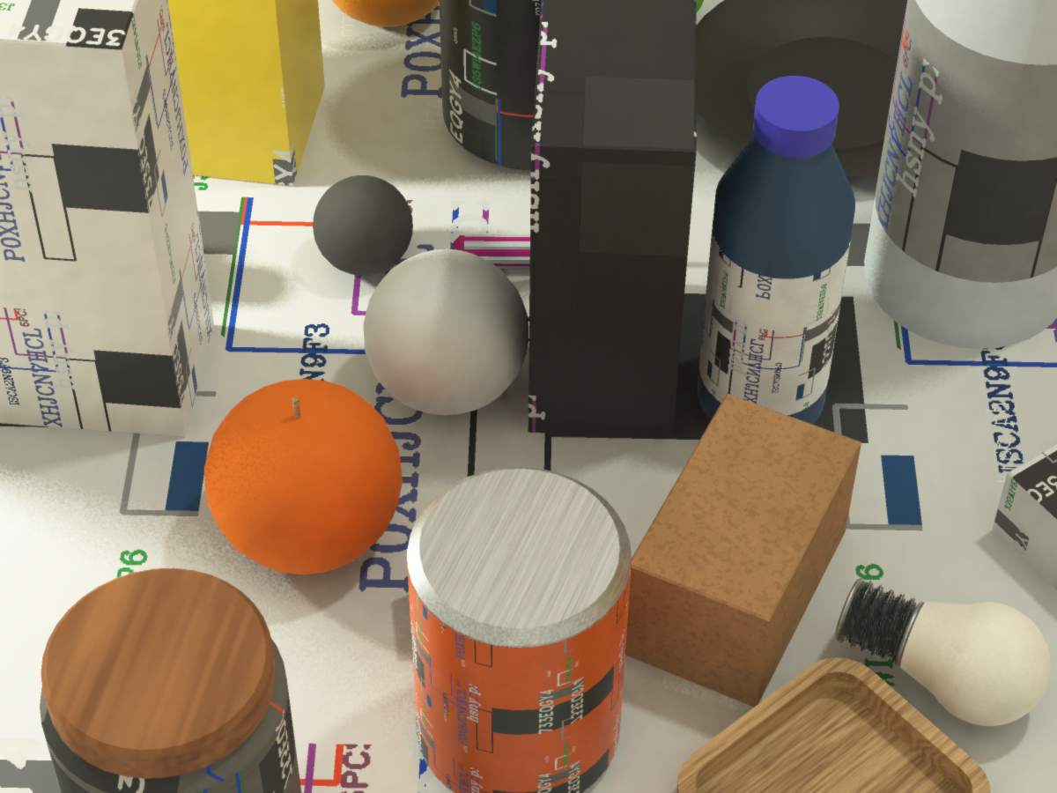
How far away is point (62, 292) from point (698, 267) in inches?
11.05

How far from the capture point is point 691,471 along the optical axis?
837mm

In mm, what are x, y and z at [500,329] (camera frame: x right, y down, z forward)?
(-11, -26, 888)

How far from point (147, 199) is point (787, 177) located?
23.2 centimetres

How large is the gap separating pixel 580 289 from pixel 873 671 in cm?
17.9

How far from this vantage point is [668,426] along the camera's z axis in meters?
0.914

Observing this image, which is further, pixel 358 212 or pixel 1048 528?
pixel 358 212

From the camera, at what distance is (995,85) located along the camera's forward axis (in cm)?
84.9

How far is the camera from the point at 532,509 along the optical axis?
2.479 feet

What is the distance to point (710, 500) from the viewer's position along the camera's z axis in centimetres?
82.8

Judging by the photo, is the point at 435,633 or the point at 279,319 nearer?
the point at 435,633

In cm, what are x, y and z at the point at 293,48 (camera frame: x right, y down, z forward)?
(-10.2, -15.1, 98.4)

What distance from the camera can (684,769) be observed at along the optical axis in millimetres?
799

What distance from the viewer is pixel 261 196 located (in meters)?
1.012

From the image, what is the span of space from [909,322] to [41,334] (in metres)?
0.358

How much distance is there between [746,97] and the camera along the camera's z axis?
105.2 cm

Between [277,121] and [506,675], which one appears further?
[277,121]
